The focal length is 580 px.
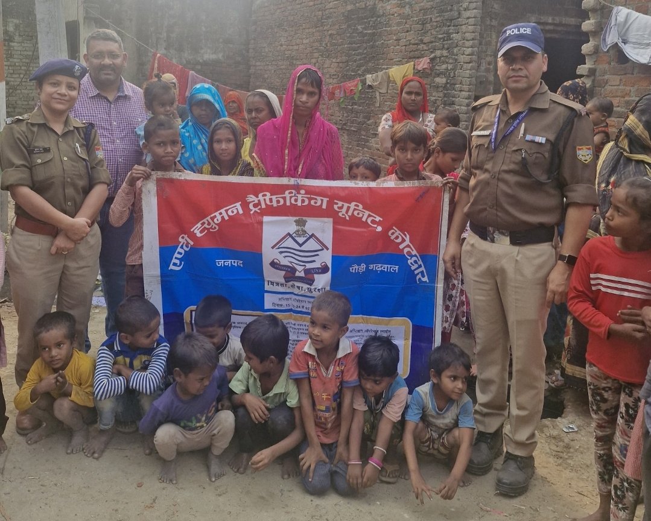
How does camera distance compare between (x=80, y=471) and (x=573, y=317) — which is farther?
(x=573, y=317)

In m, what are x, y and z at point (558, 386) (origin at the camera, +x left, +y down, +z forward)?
(-1.70, 0.91, 4.20)

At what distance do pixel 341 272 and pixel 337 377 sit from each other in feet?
2.33

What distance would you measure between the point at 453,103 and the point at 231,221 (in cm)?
511

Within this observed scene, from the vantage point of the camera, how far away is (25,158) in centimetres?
303

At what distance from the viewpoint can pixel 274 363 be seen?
9.80ft

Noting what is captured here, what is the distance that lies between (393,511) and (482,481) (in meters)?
0.56

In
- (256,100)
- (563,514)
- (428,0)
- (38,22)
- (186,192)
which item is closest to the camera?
(563,514)

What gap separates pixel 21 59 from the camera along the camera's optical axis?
50.1 feet

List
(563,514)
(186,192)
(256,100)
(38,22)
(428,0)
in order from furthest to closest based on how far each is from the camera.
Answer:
1. (428,0)
2. (38,22)
3. (256,100)
4. (186,192)
5. (563,514)

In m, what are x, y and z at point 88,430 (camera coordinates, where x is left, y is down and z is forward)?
(1.30, 0.94, 3.17)

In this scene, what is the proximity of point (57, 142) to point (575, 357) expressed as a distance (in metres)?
3.48

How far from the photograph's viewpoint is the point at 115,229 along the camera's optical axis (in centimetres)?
381

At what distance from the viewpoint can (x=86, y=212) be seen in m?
3.18

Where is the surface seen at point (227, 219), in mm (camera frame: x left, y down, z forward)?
(589, -247, 3455)

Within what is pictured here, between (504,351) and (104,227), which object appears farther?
(104,227)

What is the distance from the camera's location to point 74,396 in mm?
3064

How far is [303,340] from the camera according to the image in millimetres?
3475

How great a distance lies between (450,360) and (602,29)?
4120 millimetres

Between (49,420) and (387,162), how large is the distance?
7.25 metres

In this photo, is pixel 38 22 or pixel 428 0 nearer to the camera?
pixel 38 22

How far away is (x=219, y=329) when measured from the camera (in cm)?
326

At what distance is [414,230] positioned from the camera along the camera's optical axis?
3357mm
